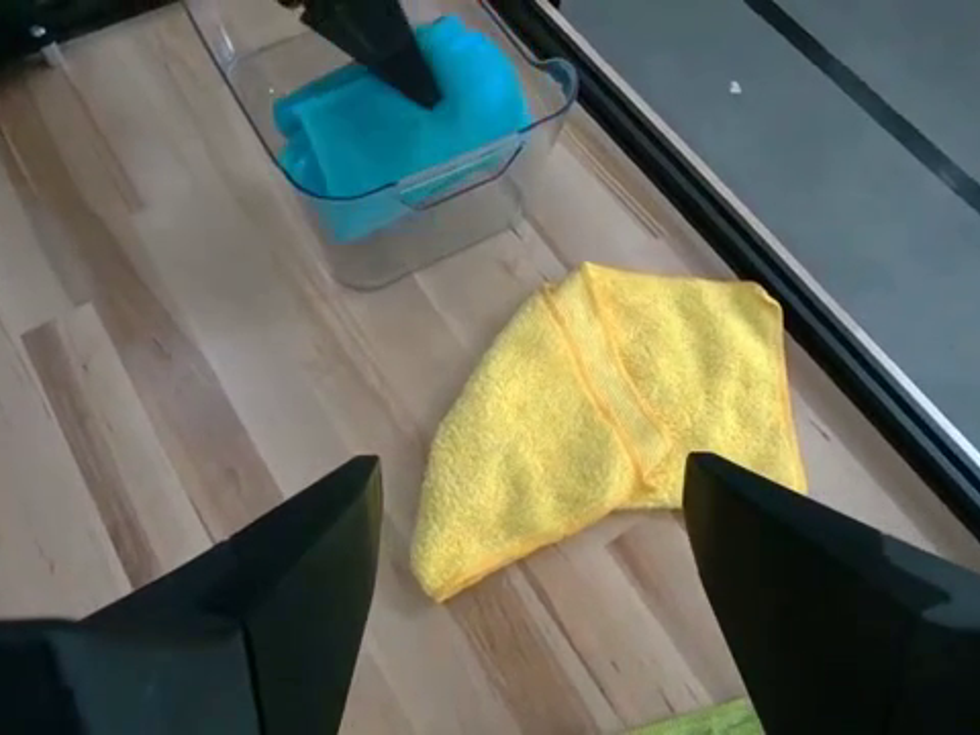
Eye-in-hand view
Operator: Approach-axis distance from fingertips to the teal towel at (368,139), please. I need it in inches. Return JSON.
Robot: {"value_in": 12.0}
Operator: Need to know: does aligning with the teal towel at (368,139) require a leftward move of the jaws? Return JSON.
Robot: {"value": true}
